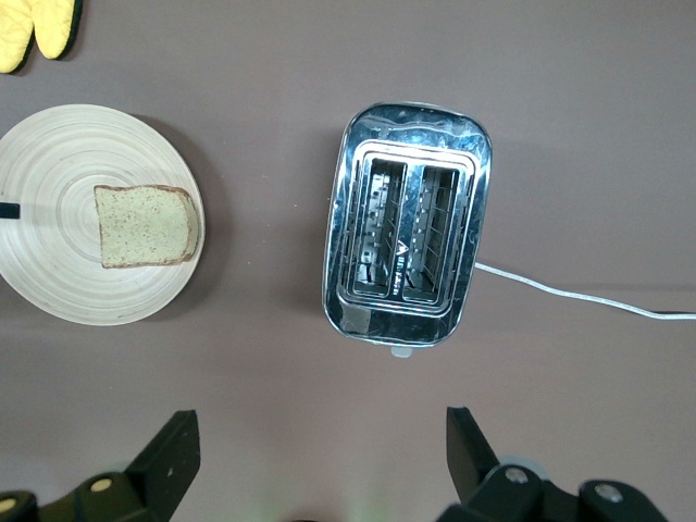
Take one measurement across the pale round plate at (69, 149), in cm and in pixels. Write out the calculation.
Actual span ≈ 30.3 cm
Edges: (102, 107), (102, 324)
Apparent span = 324 - 107 = 217 px
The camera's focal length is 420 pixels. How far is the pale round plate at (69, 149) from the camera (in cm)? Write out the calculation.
Depth = focal length * actual span / apparent span = 420 * 30.3 / 217 = 58.6 cm
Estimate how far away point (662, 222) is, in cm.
59.0
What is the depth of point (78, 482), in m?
0.696
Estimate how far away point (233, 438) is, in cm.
67.4
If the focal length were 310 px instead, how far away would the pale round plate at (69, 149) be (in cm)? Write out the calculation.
Depth = focal length * actual span / apparent span = 310 * 30.3 / 217 = 43.3 cm
